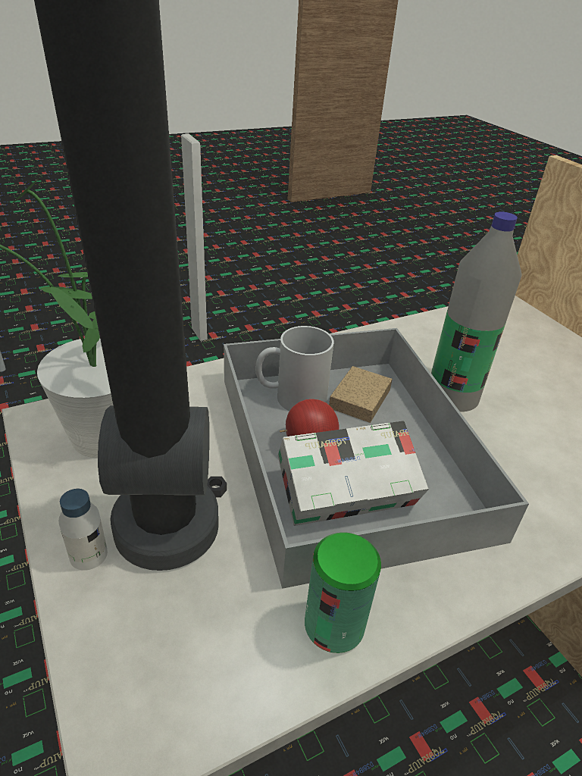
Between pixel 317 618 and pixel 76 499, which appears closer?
pixel 317 618

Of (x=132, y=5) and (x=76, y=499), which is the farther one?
(x=76, y=499)

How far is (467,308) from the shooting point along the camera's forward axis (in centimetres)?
82.7

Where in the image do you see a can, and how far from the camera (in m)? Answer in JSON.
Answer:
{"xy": [341, 591], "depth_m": 0.530}

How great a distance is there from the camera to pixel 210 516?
2.262ft

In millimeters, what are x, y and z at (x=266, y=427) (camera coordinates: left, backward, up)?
(37, -869, -60)

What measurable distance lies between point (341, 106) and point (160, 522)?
3.480 m

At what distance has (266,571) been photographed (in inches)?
26.52

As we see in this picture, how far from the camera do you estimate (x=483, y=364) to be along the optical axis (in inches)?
34.54

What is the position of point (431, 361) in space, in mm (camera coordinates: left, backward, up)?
(-257, -1044, 49)

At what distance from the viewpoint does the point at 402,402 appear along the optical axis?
0.937m

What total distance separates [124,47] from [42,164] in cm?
431.5

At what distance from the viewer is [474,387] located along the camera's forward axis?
90.4cm

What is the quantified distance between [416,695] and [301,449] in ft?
2.944

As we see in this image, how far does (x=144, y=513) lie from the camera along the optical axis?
2.115 feet

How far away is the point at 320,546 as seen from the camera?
0.559 meters

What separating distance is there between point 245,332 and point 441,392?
1.701m

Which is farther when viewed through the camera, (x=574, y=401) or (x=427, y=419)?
(x=574, y=401)

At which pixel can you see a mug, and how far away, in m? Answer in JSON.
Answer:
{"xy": [300, 367], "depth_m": 0.847}
